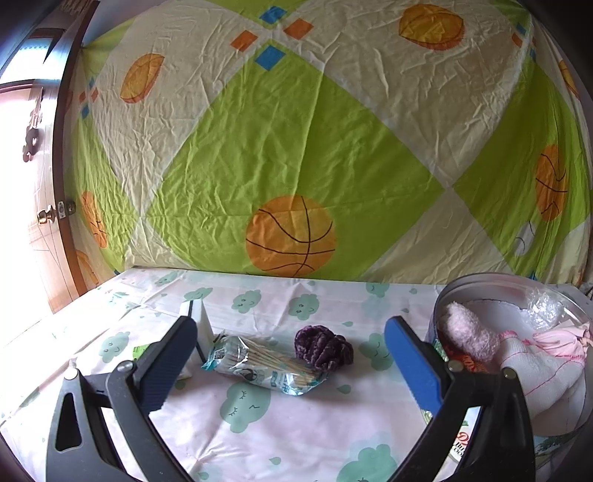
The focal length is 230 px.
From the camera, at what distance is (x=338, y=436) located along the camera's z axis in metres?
0.13

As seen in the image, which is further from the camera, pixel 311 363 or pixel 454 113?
pixel 454 113

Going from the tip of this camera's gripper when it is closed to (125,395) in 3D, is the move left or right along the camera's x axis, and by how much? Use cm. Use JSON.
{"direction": "left", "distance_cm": 5.3}

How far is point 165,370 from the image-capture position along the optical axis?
0.07 metres

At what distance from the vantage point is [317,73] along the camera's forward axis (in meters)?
0.24

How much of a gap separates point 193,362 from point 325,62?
16.50 inches

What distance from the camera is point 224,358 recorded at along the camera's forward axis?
0.19 metres

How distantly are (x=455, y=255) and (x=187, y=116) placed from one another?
20.56 inches

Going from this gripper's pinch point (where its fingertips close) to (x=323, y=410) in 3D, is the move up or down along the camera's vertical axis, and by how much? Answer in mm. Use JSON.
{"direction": "down", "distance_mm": 101}

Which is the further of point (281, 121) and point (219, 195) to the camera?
point (219, 195)

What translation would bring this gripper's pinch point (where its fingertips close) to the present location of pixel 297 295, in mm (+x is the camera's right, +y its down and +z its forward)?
(12, 32, 224)

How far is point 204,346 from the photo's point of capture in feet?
0.69

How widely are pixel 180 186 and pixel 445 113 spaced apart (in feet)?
1.47

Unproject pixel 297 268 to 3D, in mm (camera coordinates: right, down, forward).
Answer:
(12, 25, 385)

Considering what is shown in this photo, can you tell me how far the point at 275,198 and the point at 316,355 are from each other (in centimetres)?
22.7

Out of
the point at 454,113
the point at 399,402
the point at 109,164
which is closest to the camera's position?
the point at 399,402

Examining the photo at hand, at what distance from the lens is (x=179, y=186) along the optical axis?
35.7 cm

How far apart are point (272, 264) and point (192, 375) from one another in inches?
9.05

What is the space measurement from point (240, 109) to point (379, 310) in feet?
1.19

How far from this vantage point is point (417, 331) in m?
0.24

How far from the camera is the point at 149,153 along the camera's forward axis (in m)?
0.34

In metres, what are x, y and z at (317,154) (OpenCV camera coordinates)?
(0.039, -0.136, 0.291)

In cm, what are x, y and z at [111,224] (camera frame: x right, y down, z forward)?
(-45.1, -7.2, 43.8)

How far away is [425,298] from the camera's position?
30.5 centimetres

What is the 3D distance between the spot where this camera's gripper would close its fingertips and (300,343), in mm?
101

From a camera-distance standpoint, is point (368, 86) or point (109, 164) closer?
point (368, 86)

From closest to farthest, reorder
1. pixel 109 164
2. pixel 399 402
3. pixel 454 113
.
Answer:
pixel 399 402 → pixel 454 113 → pixel 109 164
